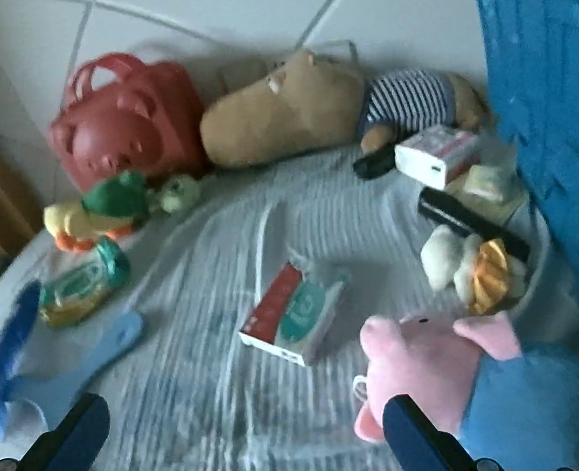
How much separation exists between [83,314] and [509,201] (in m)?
0.58

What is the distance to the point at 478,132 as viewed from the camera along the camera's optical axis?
0.48 meters

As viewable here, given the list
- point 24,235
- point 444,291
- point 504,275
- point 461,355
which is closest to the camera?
point 461,355

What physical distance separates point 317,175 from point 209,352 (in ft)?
1.03

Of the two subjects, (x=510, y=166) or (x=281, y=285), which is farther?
(x=510, y=166)

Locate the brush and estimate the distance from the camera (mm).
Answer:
[58, 389], 292 mm

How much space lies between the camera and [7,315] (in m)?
0.44

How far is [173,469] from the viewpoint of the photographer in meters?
0.21

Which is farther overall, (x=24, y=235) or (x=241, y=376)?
(x=24, y=235)

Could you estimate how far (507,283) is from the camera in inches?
10.19

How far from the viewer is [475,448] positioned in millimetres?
142

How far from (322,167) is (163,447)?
1.455 feet

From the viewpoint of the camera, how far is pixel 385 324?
204 millimetres

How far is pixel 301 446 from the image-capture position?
21.4cm

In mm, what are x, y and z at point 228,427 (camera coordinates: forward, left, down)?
(236, 48, 156)

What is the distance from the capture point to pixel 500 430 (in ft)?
0.44

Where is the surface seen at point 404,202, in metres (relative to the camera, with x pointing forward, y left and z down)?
(0.415, -0.149, -0.047)

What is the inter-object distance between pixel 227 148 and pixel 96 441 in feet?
1.59
